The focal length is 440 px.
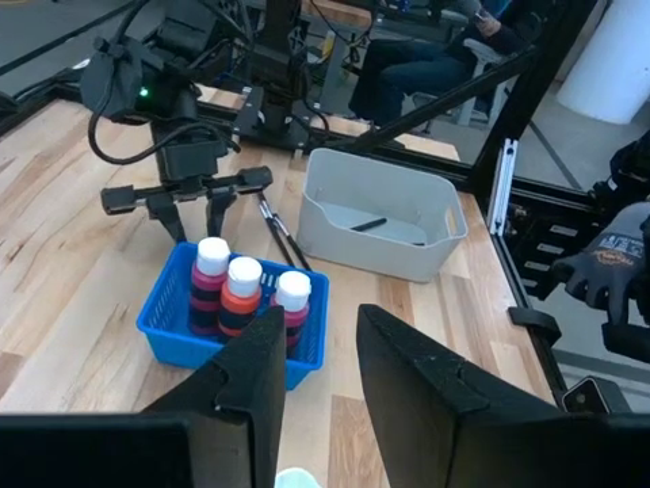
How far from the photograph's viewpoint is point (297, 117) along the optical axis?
29.05 inches

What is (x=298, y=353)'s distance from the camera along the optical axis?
1.315 ft

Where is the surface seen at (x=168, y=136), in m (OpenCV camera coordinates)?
(-0.158, -0.109, 0.431)

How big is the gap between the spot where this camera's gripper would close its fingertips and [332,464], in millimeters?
289

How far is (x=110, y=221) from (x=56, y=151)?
0.179 meters

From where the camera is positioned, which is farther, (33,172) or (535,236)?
(535,236)

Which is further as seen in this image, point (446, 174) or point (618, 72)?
point (618, 72)

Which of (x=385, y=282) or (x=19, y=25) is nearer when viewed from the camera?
(x=385, y=282)

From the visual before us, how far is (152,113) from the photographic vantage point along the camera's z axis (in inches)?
16.71

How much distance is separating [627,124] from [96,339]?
5.060 metres

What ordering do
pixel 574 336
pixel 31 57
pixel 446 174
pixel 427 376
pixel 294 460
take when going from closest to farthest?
pixel 427 376, pixel 294 460, pixel 446 174, pixel 574 336, pixel 31 57

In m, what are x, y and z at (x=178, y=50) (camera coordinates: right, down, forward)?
(-0.150, -0.197, 0.437)

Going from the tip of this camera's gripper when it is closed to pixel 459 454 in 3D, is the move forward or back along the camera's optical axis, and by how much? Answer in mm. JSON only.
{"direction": "back", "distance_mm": 50}

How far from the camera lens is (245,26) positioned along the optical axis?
1.583ft

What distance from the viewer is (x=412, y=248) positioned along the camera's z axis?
1.690ft

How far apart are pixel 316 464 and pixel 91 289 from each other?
0.271 metres

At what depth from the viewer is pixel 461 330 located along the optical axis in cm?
51.0

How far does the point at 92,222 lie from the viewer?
0.493m

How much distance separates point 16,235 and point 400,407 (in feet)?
1.672

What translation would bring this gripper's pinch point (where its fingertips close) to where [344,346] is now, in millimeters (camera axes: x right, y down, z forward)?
(19, 84, 339)

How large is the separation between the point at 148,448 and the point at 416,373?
0.048 meters

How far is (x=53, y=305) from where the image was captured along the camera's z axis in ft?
1.293

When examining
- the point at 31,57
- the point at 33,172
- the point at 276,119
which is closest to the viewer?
the point at 33,172

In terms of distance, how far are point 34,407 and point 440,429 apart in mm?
368

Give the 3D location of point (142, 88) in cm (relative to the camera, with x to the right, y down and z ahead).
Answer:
(-17.3, -14.7, 40.2)

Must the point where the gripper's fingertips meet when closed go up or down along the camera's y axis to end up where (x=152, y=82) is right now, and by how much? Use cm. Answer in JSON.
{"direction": "up", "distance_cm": 17.6}

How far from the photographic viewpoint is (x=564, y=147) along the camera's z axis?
3536 millimetres
